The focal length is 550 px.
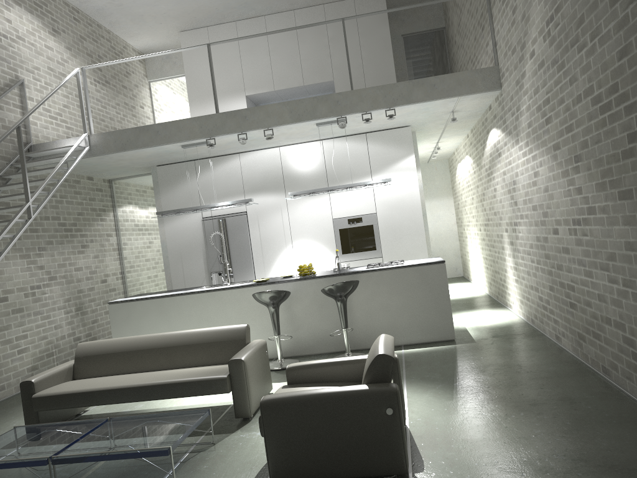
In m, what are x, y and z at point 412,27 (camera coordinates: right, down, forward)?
(1.95, -4.37, 11.39)

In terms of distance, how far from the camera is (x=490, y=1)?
691 centimetres

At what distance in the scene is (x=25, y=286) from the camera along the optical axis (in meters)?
7.39

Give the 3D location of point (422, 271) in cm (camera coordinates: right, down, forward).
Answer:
(126, 40, 671)

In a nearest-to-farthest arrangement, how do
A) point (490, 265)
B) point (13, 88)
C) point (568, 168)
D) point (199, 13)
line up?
point (568, 168) → point (13, 88) → point (490, 265) → point (199, 13)

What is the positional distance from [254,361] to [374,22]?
805 centimetres

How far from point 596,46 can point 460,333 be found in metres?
4.09

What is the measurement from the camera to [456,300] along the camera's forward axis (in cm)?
1003

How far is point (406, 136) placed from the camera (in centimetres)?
858

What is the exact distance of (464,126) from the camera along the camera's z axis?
30.8ft

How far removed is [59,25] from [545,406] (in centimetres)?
905

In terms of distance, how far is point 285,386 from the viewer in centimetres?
401

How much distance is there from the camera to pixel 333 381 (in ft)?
13.2

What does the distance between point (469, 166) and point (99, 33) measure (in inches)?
291

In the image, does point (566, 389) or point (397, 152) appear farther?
point (397, 152)

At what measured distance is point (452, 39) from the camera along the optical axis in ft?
34.6

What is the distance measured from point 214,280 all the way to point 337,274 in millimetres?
2976

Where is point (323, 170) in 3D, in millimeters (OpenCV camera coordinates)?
(74, -1083, 8769)

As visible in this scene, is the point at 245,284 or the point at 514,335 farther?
the point at 245,284

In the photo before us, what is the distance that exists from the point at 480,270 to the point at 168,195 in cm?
611

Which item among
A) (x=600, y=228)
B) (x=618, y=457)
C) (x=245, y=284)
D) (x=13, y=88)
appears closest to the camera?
(x=618, y=457)

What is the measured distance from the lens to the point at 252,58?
1106 cm
